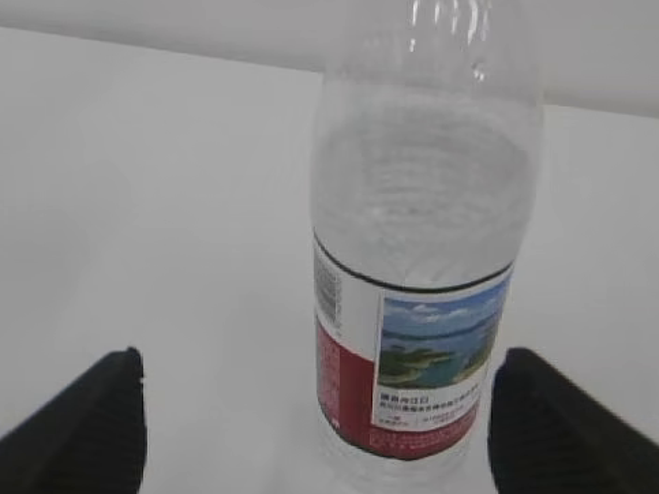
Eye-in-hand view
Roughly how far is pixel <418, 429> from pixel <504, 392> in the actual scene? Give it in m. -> 0.124 m
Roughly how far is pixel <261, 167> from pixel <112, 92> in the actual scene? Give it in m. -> 0.148 m
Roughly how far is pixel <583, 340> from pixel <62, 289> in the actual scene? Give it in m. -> 0.264 m
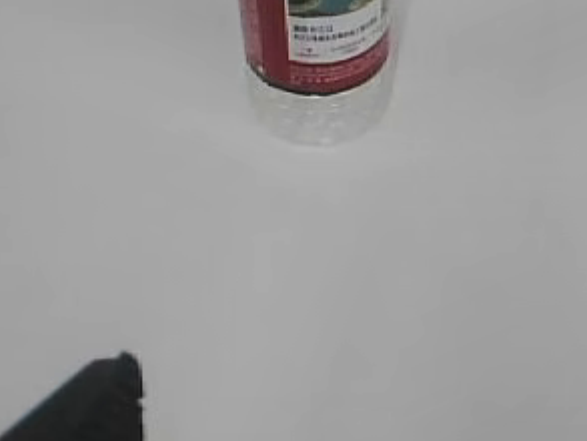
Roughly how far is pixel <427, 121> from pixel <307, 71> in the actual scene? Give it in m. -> 0.073 m
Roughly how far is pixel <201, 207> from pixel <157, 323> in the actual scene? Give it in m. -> 0.057 m
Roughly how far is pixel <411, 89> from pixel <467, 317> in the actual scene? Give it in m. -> 0.124 m
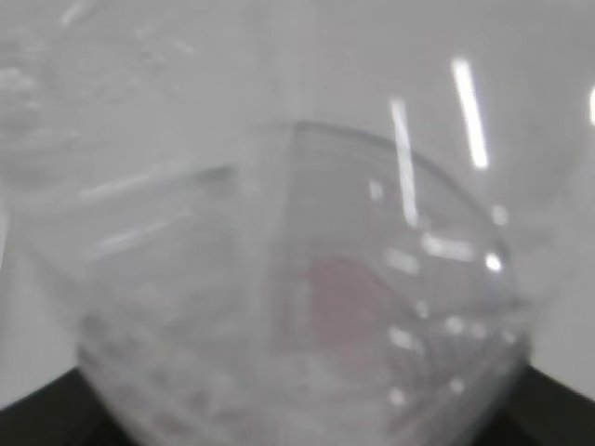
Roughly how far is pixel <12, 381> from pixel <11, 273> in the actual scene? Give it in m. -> 0.101 m
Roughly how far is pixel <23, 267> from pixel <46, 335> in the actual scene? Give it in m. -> 0.072 m
